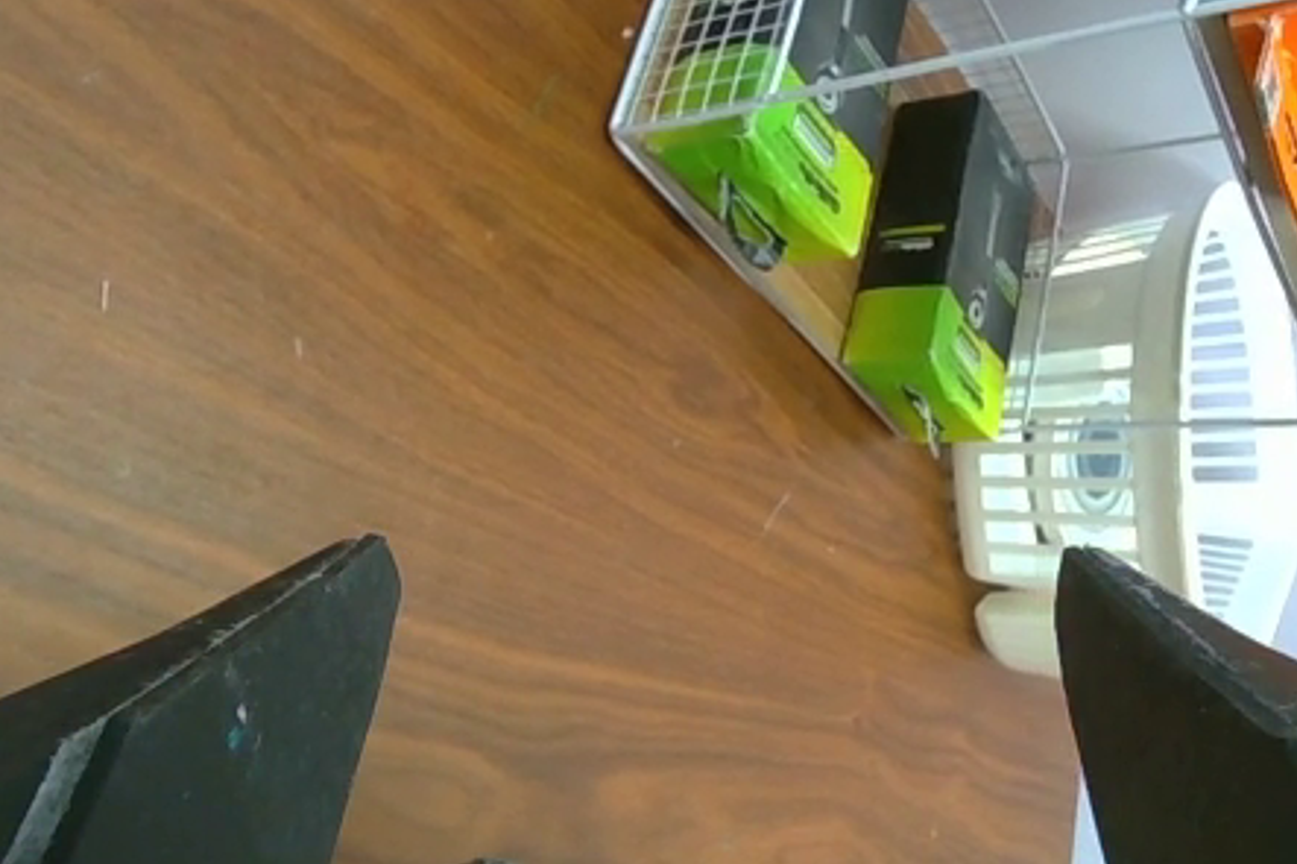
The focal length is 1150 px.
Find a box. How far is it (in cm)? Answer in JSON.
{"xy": [944, 270], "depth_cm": 61.4}
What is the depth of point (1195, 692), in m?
0.10
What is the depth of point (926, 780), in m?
0.71
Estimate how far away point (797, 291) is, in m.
0.59
